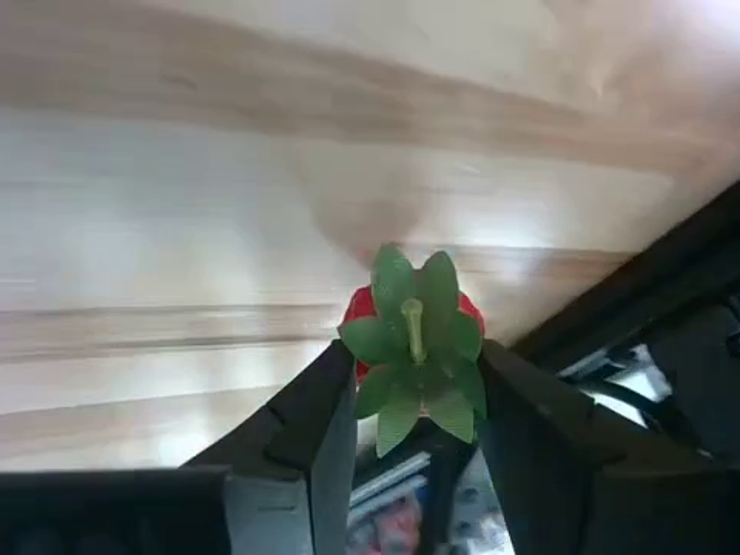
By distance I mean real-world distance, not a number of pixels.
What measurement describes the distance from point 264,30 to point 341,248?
56mm

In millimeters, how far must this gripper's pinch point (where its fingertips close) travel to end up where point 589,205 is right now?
61

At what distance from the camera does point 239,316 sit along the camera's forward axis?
0.128m

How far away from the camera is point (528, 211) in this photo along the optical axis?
0.403 ft

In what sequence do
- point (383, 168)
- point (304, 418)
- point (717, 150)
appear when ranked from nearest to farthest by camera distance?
point (304, 418) → point (383, 168) → point (717, 150)

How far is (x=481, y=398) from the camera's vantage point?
98mm

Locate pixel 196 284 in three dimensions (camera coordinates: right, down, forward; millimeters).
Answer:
(-38, 1, 110)

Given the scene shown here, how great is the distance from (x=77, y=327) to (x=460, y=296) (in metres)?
0.085

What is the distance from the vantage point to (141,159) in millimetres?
77

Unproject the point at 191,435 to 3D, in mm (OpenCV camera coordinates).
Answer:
(-70, 62, 199)

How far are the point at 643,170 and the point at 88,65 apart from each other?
0.117 m

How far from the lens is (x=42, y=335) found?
111mm

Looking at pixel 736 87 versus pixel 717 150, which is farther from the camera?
pixel 717 150

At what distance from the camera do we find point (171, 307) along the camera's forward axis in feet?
0.380

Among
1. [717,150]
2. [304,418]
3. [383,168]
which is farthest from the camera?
[717,150]

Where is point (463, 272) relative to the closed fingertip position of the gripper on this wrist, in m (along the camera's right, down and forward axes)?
(0.014, -0.020, 0.034)

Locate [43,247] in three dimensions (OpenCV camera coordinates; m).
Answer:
(-0.057, -0.005, 0.088)

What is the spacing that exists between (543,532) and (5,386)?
128mm

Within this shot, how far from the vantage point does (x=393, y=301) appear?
10.3 centimetres

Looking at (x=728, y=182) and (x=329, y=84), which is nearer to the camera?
(x=329, y=84)

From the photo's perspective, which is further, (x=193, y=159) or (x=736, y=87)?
(x=736, y=87)

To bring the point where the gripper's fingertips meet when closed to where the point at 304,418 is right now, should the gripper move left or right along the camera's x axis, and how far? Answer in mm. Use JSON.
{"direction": "left", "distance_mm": 21}

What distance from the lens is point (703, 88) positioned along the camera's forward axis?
0.098 m

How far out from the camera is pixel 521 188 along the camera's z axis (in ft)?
0.370

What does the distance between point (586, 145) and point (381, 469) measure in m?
0.241

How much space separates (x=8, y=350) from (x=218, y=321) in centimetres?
4.5

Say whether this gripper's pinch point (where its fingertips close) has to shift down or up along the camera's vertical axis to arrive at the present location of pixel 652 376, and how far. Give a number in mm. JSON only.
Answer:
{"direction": "down", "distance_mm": 19}
